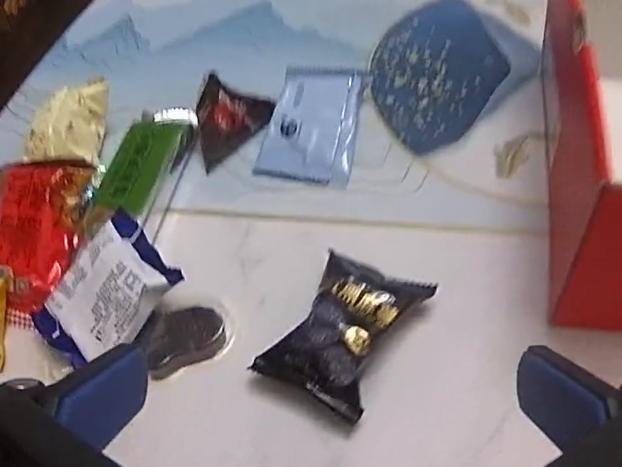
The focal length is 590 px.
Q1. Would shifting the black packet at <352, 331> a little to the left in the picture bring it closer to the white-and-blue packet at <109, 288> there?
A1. yes

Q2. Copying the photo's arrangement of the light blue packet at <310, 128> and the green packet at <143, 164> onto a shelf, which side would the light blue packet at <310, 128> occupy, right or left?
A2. right

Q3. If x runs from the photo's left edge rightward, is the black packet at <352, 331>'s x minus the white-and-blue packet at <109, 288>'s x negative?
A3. no

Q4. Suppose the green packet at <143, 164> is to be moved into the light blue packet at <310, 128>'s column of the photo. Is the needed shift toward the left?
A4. no

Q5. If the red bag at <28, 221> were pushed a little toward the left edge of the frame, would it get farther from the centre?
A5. yes

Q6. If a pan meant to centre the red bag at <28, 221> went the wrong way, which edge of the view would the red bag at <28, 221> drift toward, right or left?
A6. left

